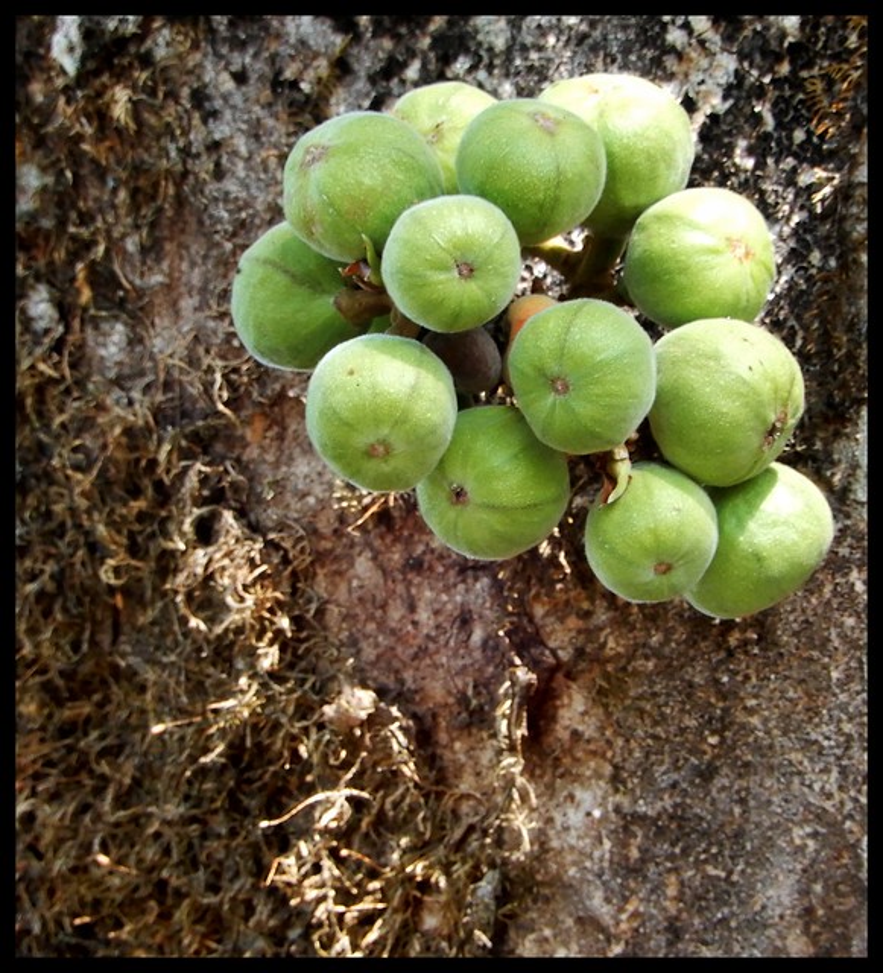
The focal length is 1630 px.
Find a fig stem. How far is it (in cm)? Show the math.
Location: (598, 266)
Endpoints: (585, 295), (613, 234)
Apparent size = sqrt((613 - 585)^2 + (295 - 234)^2) = 67 px
Physical size ≈ 1.5 cm
Distance from the camera = focal length * physical size / apparent size = 1630 * 1.5 / 67 = 36.5 cm
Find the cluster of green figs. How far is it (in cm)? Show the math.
Location: (546, 361)
Endpoints: (295, 142), (824, 552)
Apparent size = sqrt((824 - 295)^2 + (552 - 142)^2) = 669 px
Physical size ≈ 13.3 cm
Distance from the camera = focal length * physical size / apparent size = 1630 * 13.3 / 669 = 32.4 cm
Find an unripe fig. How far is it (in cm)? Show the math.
Location: (724, 399)
Endpoints: (716, 485), (731, 318)
Apparent size = sqrt((731 - 716)^2 + (485 - 318)^2) = 168 px
Physical size ≈ 3.3 cm
Distance from the camera = focal length * physical size / apparent size = 1630 * 3.3 / 168 = 32.0 cm
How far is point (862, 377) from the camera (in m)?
0.369
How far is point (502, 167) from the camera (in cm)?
32.0
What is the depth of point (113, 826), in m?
0.416
